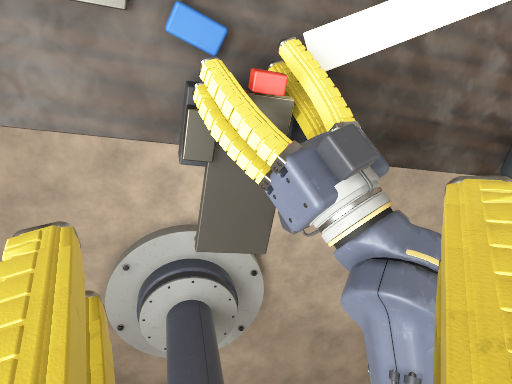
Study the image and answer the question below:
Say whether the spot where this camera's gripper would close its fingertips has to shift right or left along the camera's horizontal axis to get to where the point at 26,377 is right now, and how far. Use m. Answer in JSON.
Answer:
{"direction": "left", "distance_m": 0.046}

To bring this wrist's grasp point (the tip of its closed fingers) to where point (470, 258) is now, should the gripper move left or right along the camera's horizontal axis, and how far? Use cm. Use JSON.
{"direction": "right", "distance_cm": 4.7}

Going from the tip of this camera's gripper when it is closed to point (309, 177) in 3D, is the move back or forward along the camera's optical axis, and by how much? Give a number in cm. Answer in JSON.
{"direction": "forward", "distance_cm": 16.2}

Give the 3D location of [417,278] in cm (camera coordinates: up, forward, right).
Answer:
(-6.0, 28.1, 11.2)

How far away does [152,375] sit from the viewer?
5.119ft

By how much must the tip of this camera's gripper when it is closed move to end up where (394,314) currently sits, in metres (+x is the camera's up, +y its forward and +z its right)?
(-0.067, 0.147, 0.098)

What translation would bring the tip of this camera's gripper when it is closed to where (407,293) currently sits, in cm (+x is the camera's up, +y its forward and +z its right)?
(-4.8, 13.0, 10.1)

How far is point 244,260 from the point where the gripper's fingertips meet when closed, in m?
1.25

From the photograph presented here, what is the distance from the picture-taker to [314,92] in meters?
0.37

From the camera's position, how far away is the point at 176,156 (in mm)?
1221

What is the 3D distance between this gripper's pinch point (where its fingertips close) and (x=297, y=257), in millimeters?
1354

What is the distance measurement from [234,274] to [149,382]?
0.60 m

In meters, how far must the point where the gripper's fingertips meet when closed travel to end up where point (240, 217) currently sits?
0.28

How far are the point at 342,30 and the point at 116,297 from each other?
117.7cm

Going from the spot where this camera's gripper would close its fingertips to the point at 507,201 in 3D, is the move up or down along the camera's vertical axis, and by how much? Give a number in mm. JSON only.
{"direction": "up", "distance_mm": 19}

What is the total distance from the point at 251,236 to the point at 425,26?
0.30 meters

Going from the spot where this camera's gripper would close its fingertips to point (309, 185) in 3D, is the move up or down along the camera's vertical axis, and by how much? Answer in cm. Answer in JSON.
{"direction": "up", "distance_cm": 2.6}

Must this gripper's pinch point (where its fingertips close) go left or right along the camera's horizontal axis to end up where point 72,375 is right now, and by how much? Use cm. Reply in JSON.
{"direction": "left", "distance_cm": 3.9}

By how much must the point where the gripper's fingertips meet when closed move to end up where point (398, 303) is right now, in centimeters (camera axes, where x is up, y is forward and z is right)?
(-5.6, 13.4, 9.6)

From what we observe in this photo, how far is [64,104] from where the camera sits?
39.8 centimetres
